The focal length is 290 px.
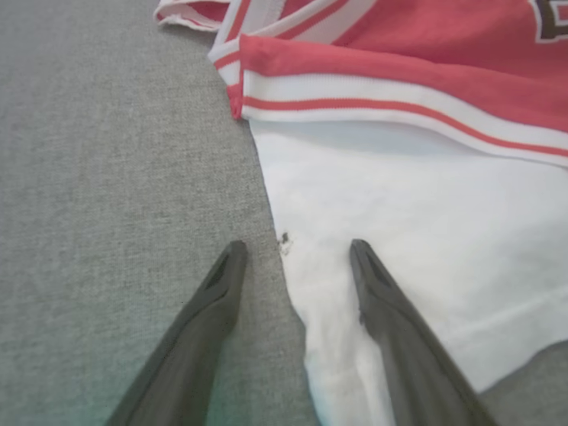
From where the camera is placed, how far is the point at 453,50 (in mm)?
130

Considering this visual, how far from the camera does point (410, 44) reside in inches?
5.14

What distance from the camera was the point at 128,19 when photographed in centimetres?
15.9

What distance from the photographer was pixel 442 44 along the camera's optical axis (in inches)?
5.08

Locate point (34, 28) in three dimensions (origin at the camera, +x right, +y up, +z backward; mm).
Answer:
(-134, 99, -155)

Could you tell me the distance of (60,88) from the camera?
0.417 ft

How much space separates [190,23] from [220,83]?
5.0cm

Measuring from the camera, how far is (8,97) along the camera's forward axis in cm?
12.4

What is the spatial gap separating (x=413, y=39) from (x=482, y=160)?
0.063 meters

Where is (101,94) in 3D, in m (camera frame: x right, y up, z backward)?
(-0.078, 0.050, -0.126)

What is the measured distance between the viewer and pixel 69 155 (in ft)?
0.359

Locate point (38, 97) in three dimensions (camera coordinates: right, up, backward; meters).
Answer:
(-0.104, 0.049, -0.124)

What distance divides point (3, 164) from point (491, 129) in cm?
18.9

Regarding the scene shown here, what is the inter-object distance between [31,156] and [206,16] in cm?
11.7

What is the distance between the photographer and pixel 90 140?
0.113 meters

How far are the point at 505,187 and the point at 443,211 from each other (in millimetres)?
30

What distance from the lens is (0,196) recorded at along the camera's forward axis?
100mm

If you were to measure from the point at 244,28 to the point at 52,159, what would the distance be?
0.096 metres

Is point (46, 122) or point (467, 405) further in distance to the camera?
point (46, 122)
